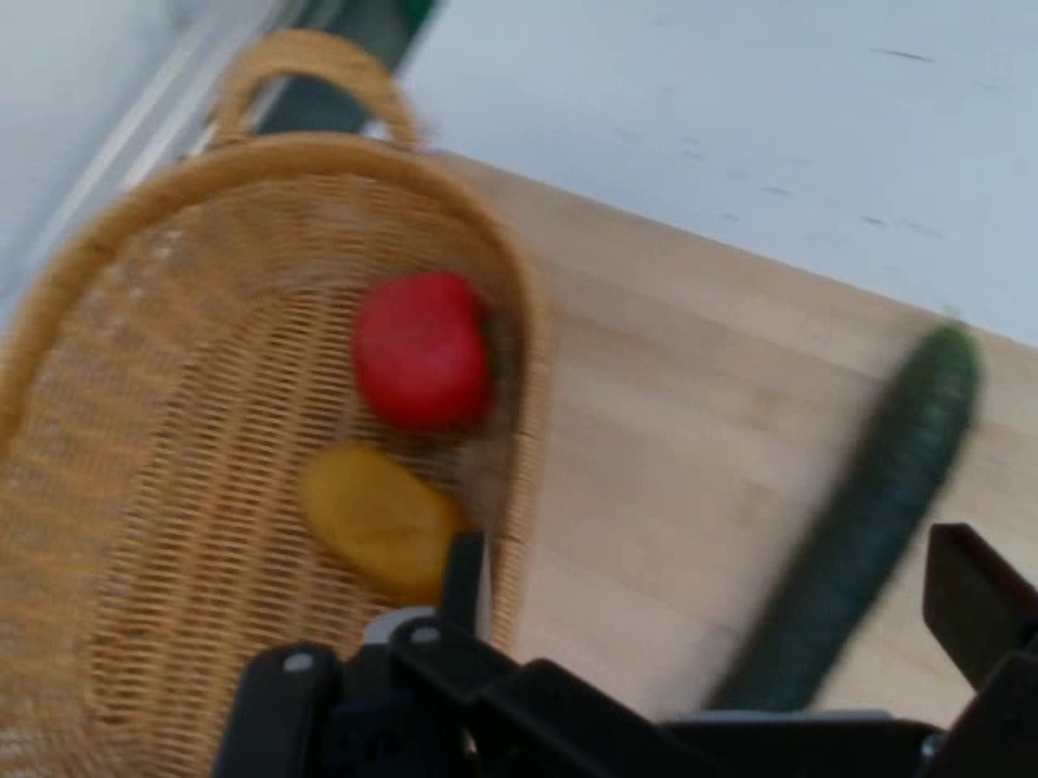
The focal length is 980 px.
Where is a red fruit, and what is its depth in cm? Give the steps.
Position in the image: (424, 347)
Opposite edges: (413, 275), (430, 430)
Span in the image = sqrt((430 - 413)**2 + (430 - 275)**2) = 156 px
True span ~ 7.2 cm
Depth = focal length * true span / span in the image = 980 * 7.2 / 156 = 45.2 cm
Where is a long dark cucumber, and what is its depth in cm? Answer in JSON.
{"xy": [860, 537], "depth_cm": 40.4}
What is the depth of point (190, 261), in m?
0.512
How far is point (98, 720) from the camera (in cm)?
43.8
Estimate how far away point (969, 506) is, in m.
0.440
